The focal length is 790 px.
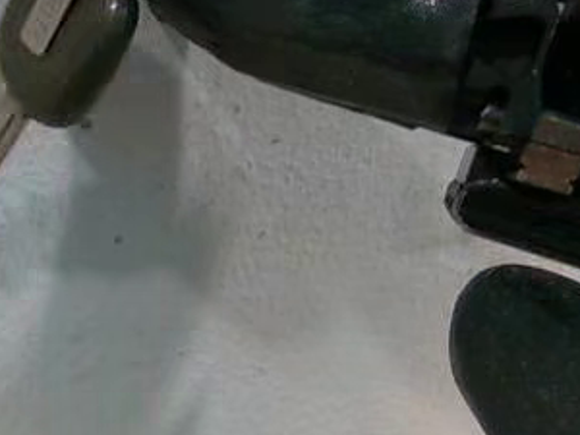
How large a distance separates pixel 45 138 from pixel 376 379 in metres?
0.155

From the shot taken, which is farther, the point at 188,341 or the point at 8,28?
the point at 188,341

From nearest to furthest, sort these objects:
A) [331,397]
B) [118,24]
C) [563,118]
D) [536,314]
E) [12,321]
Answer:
[536,314]
[563,118]
[118,24]
[12,321]
[331,397]

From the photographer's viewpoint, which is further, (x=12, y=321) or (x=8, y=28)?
(x=12, y=321)

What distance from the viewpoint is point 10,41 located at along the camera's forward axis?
16.6cm

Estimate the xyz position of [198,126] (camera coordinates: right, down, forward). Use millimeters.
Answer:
(-24, -23, 204)

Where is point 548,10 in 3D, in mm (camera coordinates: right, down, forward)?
(40, -32, 132)

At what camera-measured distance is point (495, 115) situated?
13.9 cm

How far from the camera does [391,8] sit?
0.136 metres

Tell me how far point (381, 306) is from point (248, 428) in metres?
0.061

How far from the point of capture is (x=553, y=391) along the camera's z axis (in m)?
0.087

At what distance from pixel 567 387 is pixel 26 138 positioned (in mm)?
136

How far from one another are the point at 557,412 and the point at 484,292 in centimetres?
2.2

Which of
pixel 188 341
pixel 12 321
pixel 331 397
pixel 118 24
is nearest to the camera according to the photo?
pixel 118 24

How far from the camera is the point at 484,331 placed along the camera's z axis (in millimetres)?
102

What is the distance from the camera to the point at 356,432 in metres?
0.294

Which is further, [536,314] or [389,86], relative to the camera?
[389,86]

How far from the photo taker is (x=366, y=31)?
138mm

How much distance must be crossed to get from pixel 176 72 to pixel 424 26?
7.5cm

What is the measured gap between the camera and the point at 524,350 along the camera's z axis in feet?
0.306

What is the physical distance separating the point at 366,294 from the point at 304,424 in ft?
0.177

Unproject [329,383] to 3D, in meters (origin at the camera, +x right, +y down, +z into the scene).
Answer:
(0.013, 0.057, 0.275)

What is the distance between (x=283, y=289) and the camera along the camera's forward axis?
0.245 meters
